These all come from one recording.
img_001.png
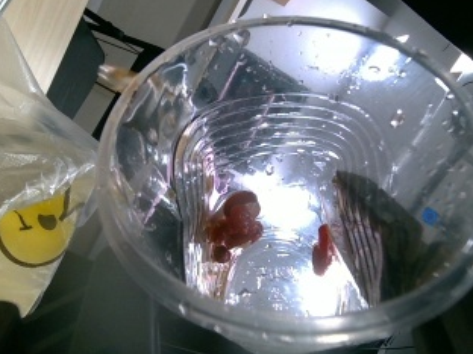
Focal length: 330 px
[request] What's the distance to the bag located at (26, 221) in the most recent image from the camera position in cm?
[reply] 26.5 cm
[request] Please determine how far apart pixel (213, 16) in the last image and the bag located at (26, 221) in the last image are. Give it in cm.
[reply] 150.4 cm
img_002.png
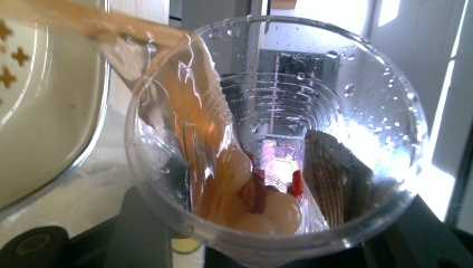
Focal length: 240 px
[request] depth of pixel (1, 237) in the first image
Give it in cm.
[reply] 26.3 cm
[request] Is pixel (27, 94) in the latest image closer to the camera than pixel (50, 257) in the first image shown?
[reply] yes
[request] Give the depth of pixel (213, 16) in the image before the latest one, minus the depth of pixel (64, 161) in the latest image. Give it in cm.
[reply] 143.2 cm
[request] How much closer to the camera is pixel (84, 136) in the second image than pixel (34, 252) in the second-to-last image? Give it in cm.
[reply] 15.6 cm
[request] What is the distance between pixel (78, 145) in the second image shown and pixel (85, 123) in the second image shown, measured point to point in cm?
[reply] 1.1 cm
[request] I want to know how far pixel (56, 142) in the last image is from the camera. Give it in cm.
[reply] 10.9 cm
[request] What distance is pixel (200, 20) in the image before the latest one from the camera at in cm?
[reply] 153.9 cm
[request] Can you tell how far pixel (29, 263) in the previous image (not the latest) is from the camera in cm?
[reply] 27.2 cm
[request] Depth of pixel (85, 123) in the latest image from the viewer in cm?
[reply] 11.6 cm
